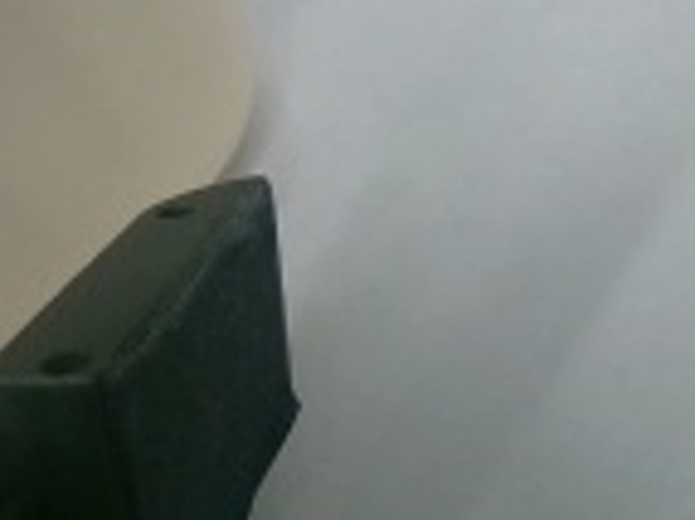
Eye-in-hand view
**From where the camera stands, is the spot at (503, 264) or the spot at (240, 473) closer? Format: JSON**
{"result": "spot at (240, 473)"}

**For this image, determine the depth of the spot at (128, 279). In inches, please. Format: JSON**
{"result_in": 3.6}

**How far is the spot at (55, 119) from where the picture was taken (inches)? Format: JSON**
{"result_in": 4.9}

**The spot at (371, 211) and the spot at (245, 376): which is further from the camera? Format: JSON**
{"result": "spot at (371, 211)"}

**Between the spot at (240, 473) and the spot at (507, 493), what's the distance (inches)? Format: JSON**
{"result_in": 1.5}

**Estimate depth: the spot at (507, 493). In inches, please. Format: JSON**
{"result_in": 4.8}

